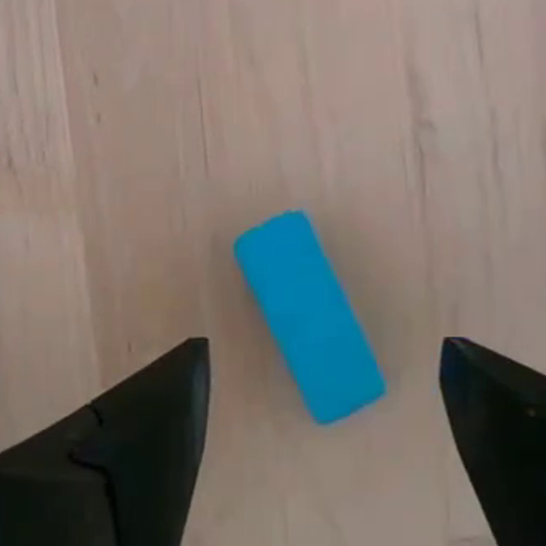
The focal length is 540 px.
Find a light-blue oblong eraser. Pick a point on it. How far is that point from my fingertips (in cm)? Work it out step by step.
Where the fingertips would meet: at (329, 358), depth ≈ 10.9 cm
Light-blue oblong eraser: at (309, 316), depth ≈ 14.5 cm
Forward = object depth - fingertip depth = 14.5 - 10.9 = 3.6 cm
Right of the fingertips ≈ -0.2 cm
Down from the fingertips ≈ -0.5 cm
Straight-line distance = √(forward² + right² + down²) = √(3.6² + (-0.2)² + (-0.5)²) = 3.6 cm
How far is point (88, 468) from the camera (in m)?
0.058
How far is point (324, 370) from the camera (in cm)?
14.5
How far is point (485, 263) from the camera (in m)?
0.159
